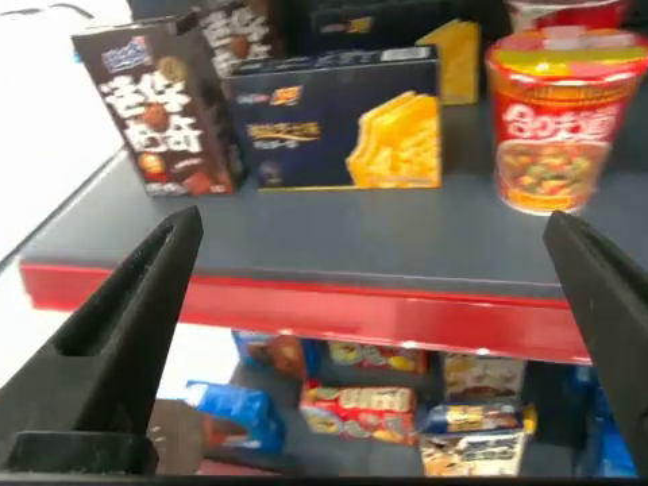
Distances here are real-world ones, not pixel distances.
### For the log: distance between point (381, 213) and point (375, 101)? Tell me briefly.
About 3.2 inches, straight-line.

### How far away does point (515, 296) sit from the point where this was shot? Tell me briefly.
Looks like 10.2 inches.

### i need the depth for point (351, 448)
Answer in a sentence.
I'd say 24.0 inches.

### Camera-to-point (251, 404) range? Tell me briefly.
Estimated at 22.2 inches.

